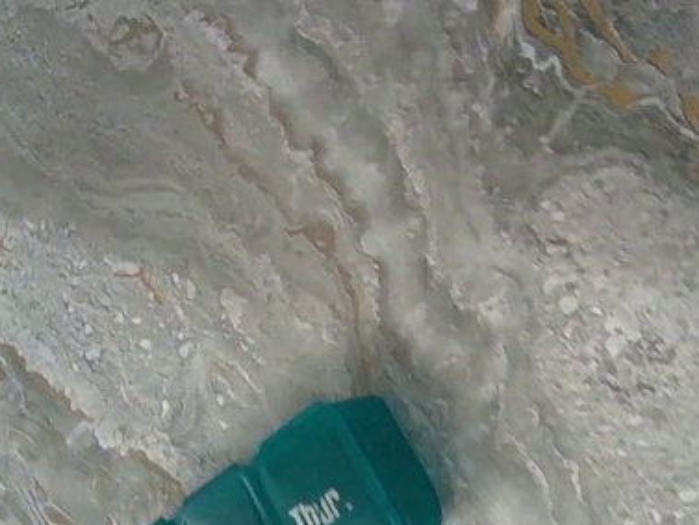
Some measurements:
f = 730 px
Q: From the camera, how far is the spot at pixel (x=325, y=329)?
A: In camera coordinates, the spot at pixel (x=325, y=329) has a depth of 0.184 metres.
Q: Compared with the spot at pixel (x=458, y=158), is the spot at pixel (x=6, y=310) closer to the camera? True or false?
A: false
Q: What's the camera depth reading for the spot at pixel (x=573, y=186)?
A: The z-distance from the camera to the spot at pixel (x=573, y=186) is 0.151 metres.
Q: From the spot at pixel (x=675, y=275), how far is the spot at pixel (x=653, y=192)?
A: Between the spot at pixel (x=675, y=275) and the spot at pixel (x=653, y=192), the distance is 0.018 metres.
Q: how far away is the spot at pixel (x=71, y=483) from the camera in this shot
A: The spot at pixel (x=71, y=483) lies at roughly 0.235 metres from the camera.
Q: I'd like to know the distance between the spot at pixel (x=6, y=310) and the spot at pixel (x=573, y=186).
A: The direct distance between the spot at pixel (x=6, y=310) and the spot at pixel (x=573, y=186) works out to 0.193 metres.
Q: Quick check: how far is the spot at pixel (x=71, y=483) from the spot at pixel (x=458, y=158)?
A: From the spot at pixel (x=71, y=483) to the spot at pixel (x=458, y=158) it is 0.162 metres.
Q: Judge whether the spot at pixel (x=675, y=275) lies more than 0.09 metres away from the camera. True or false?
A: true
